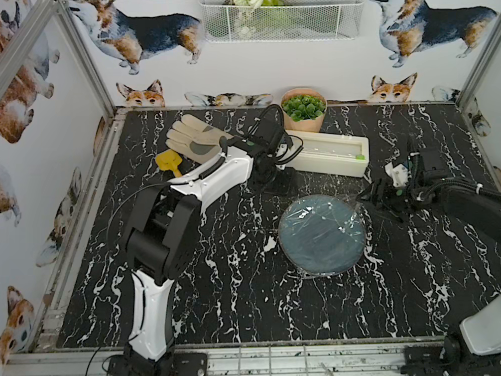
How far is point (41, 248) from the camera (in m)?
0.908
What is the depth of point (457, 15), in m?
1.026
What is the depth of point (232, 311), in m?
0.835
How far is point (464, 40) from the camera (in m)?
1.102
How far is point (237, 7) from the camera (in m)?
0.862
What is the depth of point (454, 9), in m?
1.030
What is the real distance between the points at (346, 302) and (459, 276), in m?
0.279
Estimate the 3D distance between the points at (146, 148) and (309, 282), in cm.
62.2
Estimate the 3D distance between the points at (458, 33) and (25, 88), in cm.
114.5
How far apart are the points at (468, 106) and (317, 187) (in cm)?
62.9
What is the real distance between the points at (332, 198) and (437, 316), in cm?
35.2
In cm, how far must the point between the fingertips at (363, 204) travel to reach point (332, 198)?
8.4
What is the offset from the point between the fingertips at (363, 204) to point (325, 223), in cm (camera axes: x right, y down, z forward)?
-9.1, 5.2, 1.8
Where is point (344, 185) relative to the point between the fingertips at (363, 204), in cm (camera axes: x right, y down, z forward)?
-2.5, -3.4, 11.0
